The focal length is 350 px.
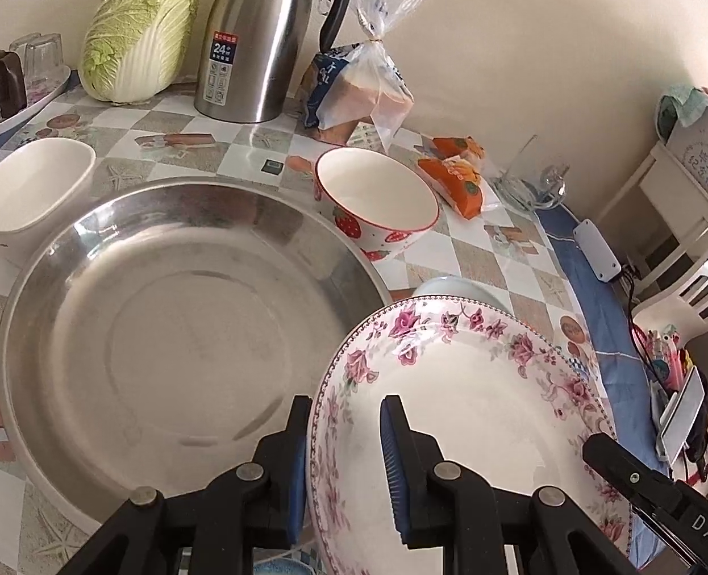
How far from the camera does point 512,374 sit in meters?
0.18

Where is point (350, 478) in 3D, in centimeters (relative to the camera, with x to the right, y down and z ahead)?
(-0.1, 7.2, 11.7)

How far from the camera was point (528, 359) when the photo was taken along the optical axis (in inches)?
7.24

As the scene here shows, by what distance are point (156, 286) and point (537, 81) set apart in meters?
0.64

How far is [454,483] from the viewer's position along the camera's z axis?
0.07 m

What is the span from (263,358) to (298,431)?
110 mm

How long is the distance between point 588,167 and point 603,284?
0.882ft

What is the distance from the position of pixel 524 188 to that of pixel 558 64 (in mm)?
251

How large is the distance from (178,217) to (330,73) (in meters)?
0.26

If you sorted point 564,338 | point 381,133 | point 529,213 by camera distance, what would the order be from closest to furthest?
point 564,338 < point 381,133 < point 529,213

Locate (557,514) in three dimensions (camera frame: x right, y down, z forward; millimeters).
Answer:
(48, 51, 58)

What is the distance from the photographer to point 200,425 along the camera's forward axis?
0.528ft

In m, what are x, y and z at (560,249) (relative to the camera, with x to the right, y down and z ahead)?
(0.342, -0.069, 0.505)

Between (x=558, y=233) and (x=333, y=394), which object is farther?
(x=558, y=233)

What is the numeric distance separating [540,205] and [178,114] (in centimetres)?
54.7

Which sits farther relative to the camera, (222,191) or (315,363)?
(222,191)

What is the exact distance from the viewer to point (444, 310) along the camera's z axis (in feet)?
0.57

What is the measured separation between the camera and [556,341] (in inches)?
14.13

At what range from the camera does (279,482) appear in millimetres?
75

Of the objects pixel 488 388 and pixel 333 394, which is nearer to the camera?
pixel 333 394

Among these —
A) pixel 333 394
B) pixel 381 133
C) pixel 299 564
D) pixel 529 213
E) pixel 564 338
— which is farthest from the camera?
pixel 529 213

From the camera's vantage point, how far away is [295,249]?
24.2 cm

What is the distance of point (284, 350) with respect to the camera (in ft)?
0.68
